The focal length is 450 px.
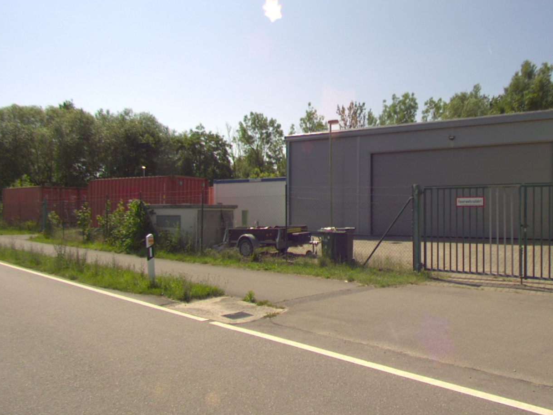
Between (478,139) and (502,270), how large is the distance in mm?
7804

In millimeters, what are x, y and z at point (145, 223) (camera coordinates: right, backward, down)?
(-4522, -16587, 559)

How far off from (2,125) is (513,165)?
65340mm

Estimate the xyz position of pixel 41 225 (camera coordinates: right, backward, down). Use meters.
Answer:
(-13.57, -28.40, 1.03)

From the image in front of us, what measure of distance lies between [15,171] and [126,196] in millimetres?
47520

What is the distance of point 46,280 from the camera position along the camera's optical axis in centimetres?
1088

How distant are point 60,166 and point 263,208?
4914cm

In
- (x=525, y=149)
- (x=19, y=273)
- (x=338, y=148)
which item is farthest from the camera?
(x=338, y=148)

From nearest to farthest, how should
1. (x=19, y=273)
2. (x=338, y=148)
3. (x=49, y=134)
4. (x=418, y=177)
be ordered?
(x=19, y=273), (x=418, y=177), (x=338, y=148), (x=49, y=134)

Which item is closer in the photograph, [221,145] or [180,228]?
[180,228]

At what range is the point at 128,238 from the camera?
17085mm

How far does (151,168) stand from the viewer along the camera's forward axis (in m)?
62.4

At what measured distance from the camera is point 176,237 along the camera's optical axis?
15.1 meters

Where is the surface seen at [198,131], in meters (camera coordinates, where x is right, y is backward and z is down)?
(-11.10, -67.46, -10.69)

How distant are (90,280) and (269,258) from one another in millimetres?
5305

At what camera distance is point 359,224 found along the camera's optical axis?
1902 cm

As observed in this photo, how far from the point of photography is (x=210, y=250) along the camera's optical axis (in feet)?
49.8

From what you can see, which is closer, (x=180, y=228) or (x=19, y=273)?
(x=19, y=273)

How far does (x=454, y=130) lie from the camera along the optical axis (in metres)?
16.8

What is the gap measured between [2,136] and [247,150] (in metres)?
31.7

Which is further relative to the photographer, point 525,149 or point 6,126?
point 6,126

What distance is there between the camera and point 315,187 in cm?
2036

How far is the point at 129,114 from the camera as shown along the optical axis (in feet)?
216
